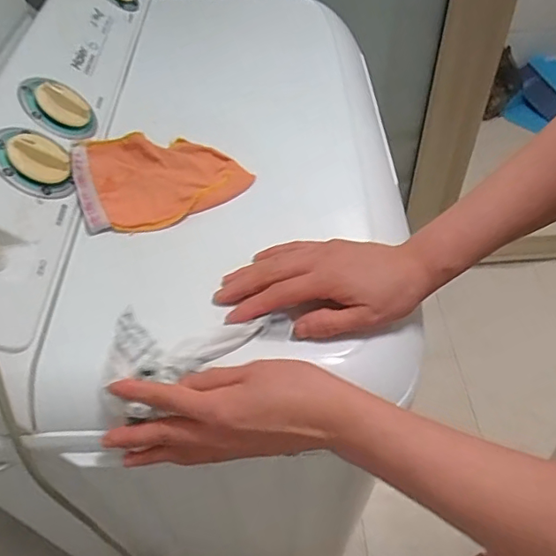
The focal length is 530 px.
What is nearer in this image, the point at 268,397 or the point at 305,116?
the point at 268,397

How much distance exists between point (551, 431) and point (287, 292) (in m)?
1.183

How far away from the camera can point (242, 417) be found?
1.090 ft

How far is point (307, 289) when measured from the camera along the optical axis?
394 millimetres

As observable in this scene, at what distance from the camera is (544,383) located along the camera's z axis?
1.357 m

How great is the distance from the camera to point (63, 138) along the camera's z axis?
0.511 meters

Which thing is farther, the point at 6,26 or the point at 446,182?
the point at 446,182

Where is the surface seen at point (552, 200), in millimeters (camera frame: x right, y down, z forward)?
(200, -56, 384)

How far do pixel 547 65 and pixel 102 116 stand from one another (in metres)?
1.808

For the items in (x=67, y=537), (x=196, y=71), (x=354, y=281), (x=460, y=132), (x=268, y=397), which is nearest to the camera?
(x=268, y=397)

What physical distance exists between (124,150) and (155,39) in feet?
0.902

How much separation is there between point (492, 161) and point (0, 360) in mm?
1945

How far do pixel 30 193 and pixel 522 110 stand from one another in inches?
75.37

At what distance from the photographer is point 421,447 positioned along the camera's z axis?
11.55 inches

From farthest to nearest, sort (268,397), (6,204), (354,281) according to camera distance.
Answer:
(6,204) > (354,281) > (268,397)

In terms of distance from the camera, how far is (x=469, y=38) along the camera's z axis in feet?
3.461

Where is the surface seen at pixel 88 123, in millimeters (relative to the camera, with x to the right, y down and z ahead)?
(-194, -158, 542)

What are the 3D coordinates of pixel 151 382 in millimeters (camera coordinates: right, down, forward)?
(-86, 71, 358)

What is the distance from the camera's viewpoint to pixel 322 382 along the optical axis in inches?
13.17

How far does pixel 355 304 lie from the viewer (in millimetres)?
389

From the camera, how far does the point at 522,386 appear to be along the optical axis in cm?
136.3

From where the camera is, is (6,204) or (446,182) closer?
(6,204)

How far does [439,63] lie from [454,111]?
4.81 inches
